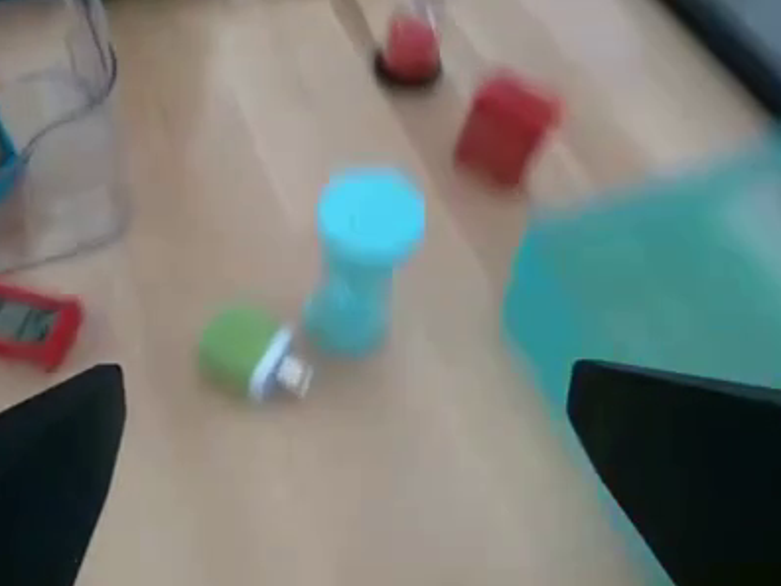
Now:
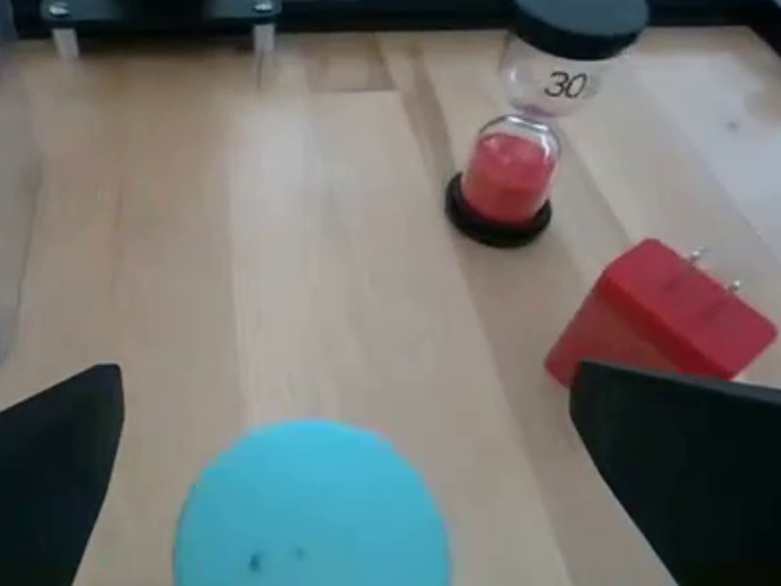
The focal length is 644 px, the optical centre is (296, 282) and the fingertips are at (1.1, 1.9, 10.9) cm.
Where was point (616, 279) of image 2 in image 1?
[483, 97]
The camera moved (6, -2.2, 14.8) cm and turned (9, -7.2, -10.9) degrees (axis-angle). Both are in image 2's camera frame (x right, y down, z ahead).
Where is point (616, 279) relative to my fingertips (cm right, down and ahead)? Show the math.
In image 1: (483, 97)
Lens distortion: small, but the parallax is too slight for a reliable depth
Depth ≈ 19.7 cm
Right of the camera = (x − centre x) × depth / focal length = (616 − 296) × 19.7 / 644 = 9.8 cm
Down from the camera = (y − centre y) × depth / focal length = (279 − 282) × 19.7 / 644 = -0.1 cm
Offset = (right, down, depth) − fingertips = (9.8, -0.1, 19.7) − (1.1, 1.9, 10.9) = (8.7, -2.0, 8.8) cm
Between the fingers? no
